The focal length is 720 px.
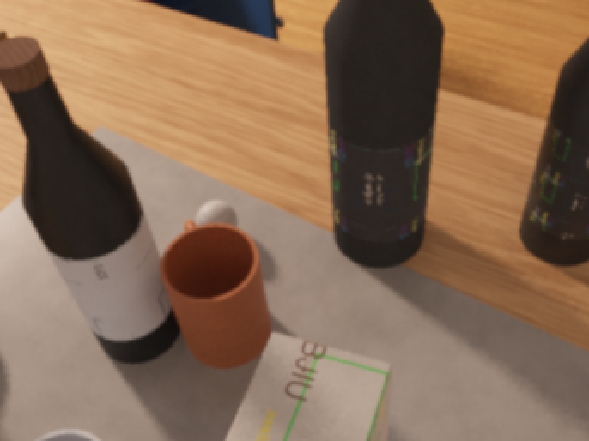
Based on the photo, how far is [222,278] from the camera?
0.641 meters

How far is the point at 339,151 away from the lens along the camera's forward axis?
58.1 cm

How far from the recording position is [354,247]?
661 mm

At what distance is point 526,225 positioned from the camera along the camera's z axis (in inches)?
26.07

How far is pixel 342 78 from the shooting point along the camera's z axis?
518 millimetres

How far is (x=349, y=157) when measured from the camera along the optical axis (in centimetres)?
57.4

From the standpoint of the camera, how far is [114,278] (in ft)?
1.753

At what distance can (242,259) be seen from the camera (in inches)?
24.02
